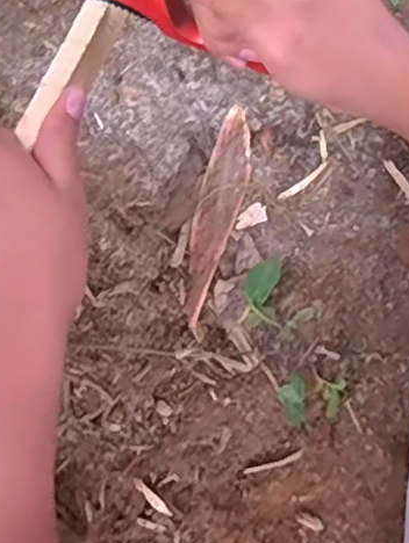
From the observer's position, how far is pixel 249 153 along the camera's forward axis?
0.488 m

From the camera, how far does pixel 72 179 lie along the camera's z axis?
13.37 inches

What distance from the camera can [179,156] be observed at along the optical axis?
1.588 ft

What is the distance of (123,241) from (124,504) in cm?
17.2

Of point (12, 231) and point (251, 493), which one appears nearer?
point (12, 231)

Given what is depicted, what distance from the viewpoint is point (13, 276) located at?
0.310m

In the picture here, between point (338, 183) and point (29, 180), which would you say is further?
point (338, 183)

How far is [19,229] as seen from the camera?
315mm

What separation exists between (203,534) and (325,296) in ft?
0.596

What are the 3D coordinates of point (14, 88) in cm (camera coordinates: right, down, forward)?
(-13.8, -13.4, 48.6)

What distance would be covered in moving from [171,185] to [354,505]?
297 mm

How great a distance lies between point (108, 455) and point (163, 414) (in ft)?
0.140

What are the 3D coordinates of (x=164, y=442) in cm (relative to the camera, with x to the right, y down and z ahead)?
(-2.5, 11.2, 50.3)

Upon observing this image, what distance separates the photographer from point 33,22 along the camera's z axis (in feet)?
1.595

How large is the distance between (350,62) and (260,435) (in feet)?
1.008

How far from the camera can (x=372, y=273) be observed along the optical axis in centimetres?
54.1

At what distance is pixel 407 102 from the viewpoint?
0.315 metres

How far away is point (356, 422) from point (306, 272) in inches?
5.41

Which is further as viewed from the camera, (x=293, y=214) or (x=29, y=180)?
(x=293, y=214)

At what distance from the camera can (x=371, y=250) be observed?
21.01 inches

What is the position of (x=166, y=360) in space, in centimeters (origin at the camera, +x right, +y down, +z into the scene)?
(-2.5, 5.8, 49.8)
